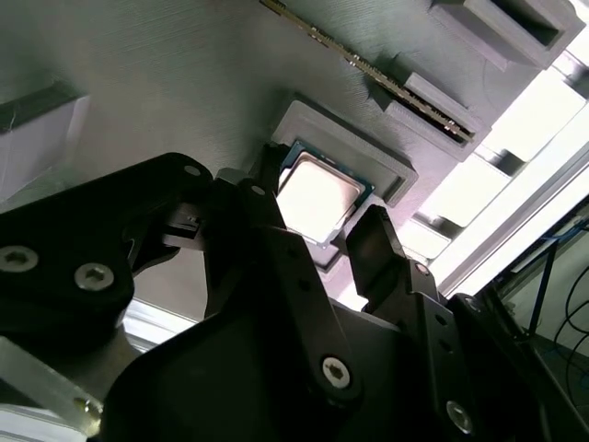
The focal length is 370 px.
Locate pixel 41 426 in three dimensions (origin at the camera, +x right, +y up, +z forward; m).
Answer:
(-0.195, -0.161, 0.279)

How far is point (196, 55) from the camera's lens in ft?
0.43

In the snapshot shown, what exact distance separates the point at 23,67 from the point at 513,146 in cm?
19.9

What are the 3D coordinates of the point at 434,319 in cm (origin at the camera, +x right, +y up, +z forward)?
(3.6, -2.6, 9.4)

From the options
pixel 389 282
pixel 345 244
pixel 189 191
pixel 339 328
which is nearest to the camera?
pixel 339 328

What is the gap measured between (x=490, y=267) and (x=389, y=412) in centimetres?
14.9

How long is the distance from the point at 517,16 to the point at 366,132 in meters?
0.06

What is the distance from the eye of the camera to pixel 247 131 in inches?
5.76

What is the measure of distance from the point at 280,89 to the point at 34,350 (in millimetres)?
112

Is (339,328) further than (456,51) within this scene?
No

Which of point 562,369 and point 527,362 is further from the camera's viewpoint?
point 562,369

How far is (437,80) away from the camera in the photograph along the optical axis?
13.6 centimetres

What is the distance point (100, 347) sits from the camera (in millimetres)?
66

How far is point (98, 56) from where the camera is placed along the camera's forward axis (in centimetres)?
13.2

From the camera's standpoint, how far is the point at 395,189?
0.15 meters

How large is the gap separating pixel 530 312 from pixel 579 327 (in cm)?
22.5

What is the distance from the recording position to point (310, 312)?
0.248 feet

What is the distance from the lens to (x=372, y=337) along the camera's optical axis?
86 mm

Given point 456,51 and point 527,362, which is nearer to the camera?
point 527,362

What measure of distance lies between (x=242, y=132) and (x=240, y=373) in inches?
4.05

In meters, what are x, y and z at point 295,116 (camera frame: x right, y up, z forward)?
(0.001, 0.037, 0.132)

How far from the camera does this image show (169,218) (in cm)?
10.3

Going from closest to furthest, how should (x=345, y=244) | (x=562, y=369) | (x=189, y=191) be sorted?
(x=189, y=191) → (x=345, y=244) → (x=562, y=369)
